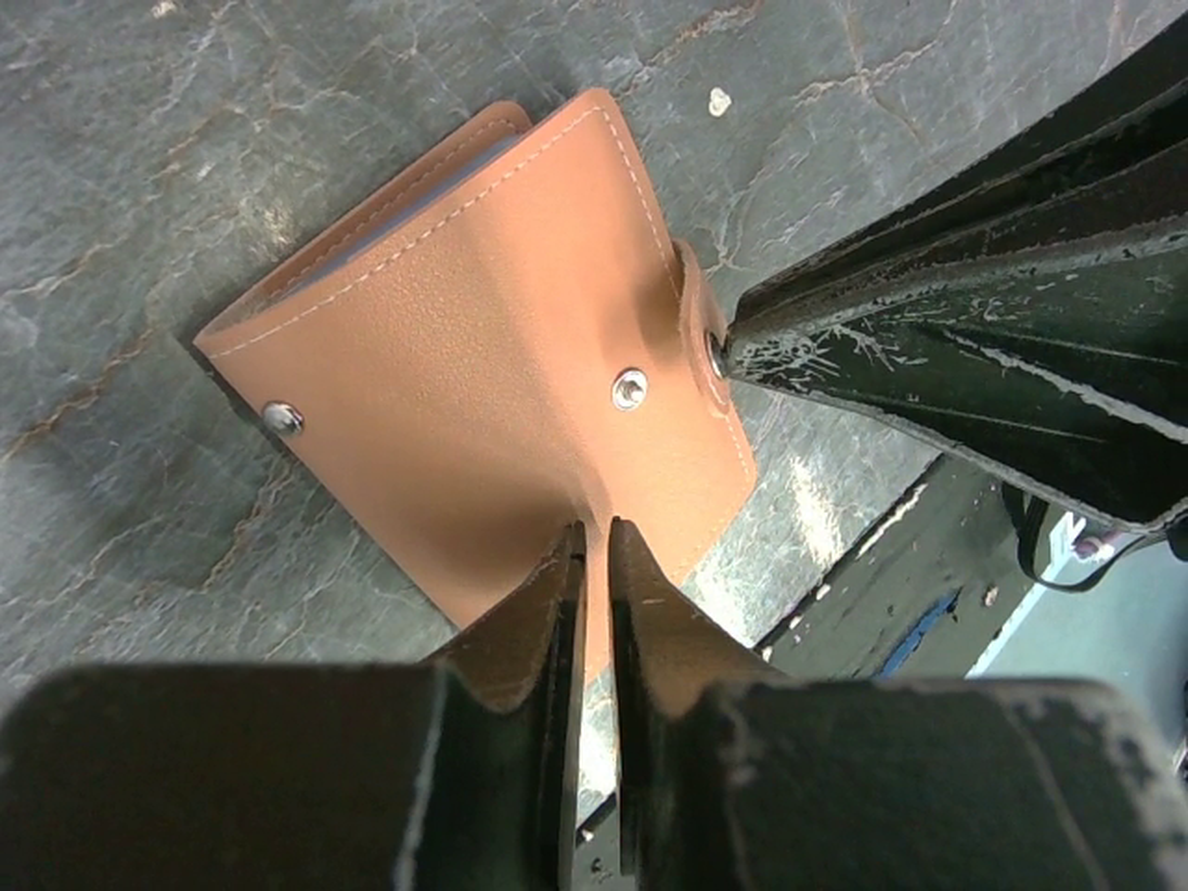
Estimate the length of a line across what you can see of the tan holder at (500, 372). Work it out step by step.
Actual size ≈ 10.5 cm
Edge pixels: (377, 191), (700, 560)
Size in the image = √((700 − 377)² + (560 − 191)²) = 490 px
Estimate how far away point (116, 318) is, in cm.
10.8
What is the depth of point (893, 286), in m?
0.12
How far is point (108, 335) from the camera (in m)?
0.11
